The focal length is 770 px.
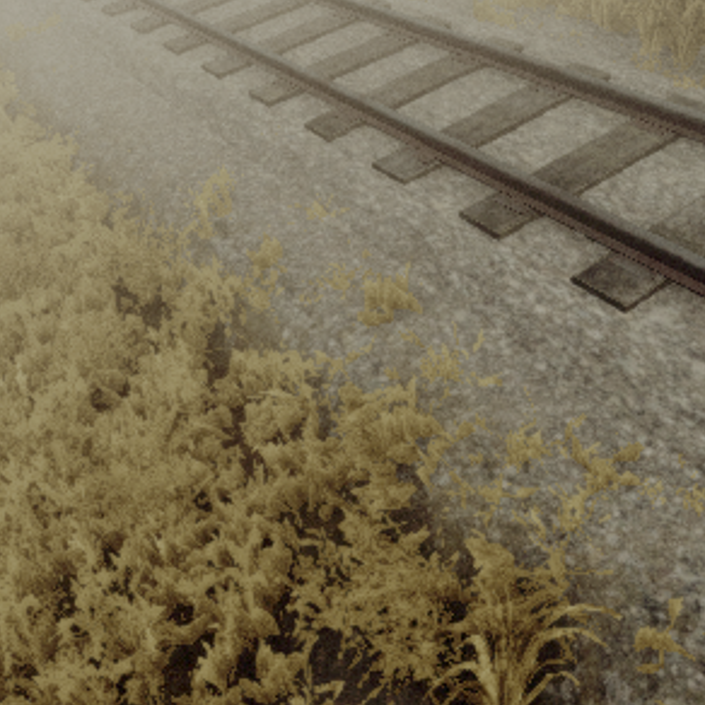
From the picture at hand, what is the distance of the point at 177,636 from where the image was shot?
4.49 m

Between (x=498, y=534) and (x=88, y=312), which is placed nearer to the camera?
(x=498, y=534)

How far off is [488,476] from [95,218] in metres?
4.56

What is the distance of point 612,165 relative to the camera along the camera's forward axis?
6.24 meters

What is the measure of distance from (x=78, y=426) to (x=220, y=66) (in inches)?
189

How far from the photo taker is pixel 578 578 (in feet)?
13.8

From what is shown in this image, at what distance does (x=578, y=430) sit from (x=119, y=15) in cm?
864

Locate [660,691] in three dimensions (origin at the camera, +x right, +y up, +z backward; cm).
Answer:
(130, -143, -391)

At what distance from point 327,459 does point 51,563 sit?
71.4 inches

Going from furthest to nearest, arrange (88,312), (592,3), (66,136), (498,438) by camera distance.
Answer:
(592,3)
(66,136)
(88,312)
(498,438)

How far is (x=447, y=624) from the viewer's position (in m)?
4.48

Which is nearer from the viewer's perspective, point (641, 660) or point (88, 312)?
point (641, 660)

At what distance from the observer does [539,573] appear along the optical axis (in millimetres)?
4089

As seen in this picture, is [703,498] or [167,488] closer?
[703,498]

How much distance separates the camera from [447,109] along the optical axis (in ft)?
23.7

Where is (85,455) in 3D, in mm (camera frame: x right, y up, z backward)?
(-1897, -701, -5397)

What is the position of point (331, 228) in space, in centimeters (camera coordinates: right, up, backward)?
(-19, 105, -629)

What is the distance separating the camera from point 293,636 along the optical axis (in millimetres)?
4576

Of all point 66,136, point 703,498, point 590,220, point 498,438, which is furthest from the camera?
point 66,136

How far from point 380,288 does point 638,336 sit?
5.27 ft

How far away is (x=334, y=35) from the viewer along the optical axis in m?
8.74

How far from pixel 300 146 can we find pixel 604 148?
258cm

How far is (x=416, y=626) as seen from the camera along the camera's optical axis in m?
4.51
